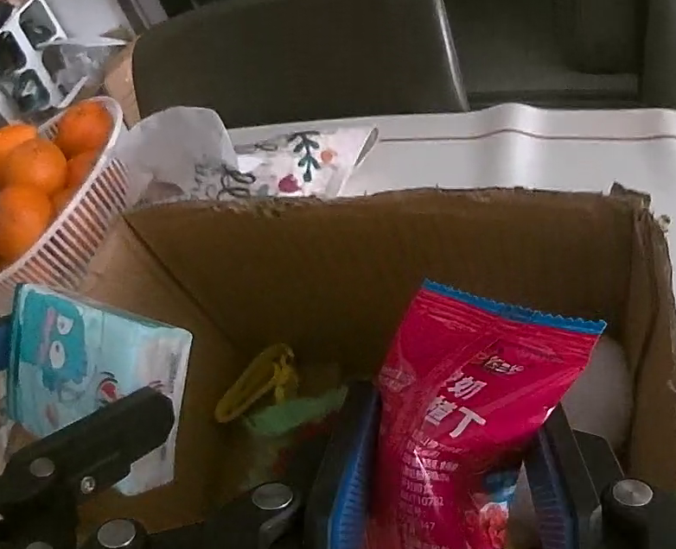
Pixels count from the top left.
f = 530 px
distance from camera to the spot at [511, 160] - 14.7in.
distance from camera to the spot at [573, 284] - 7.3in.
the red snack bag @ [467, 439] depth value - 3.9in.
the spot at [30, 12] depth from viewpoint - 54.7in.
